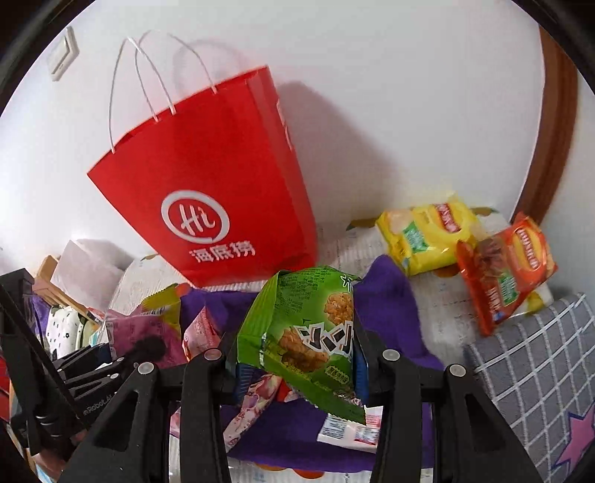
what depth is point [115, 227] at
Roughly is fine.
About 41 cm.
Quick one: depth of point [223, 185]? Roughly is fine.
About 20 cm.
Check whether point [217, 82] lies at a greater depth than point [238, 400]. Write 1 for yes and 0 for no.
1
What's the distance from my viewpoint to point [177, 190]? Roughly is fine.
About 20 cm.
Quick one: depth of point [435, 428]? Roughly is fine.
About 5 cm.
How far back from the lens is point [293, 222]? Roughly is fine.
About 25 cm.
